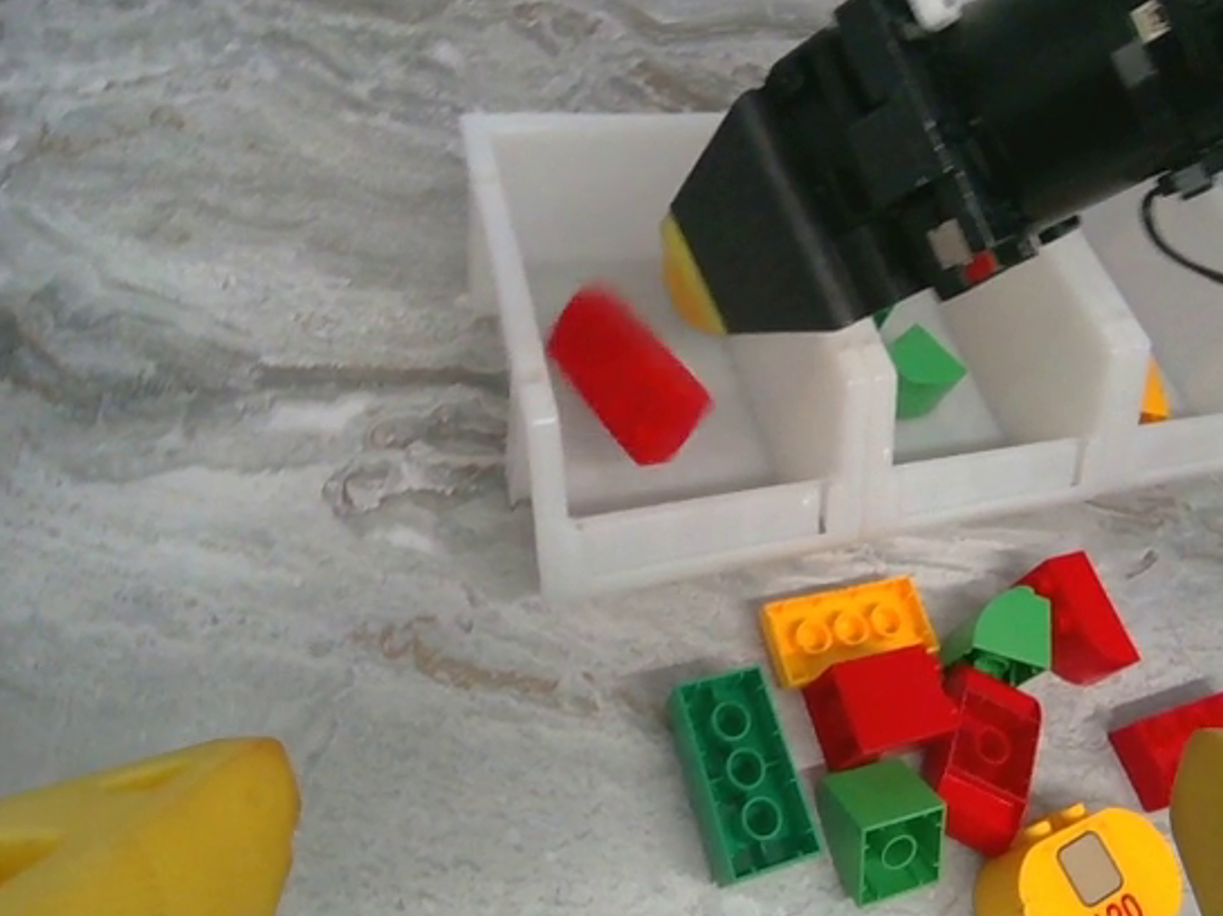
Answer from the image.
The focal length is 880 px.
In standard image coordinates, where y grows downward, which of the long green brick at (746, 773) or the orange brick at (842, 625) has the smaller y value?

the orange brick

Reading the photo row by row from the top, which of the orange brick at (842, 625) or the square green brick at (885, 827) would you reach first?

the orange brick

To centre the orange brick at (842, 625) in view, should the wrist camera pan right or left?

right

